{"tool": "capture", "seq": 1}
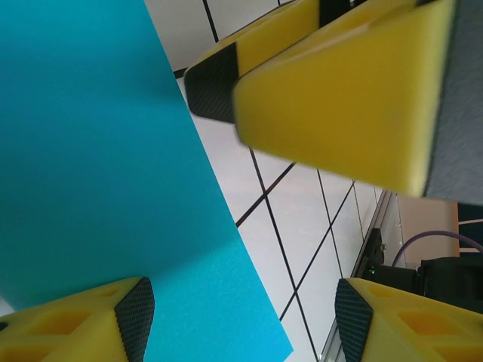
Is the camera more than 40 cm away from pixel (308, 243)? nope
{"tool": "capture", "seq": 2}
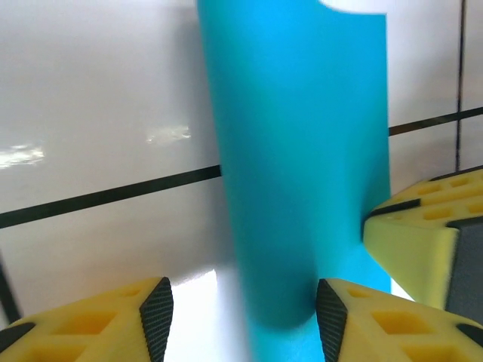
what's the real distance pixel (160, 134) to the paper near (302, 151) 4.8 cm
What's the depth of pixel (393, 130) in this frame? 13.2 cm
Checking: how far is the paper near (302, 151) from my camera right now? 10.4 cm
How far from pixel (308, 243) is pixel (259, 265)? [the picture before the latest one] 8.5 cm
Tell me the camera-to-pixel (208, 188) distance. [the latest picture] 10.0 cm
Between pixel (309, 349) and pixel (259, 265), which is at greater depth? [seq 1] pixel (309, 349)
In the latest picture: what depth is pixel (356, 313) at 6.7 cm
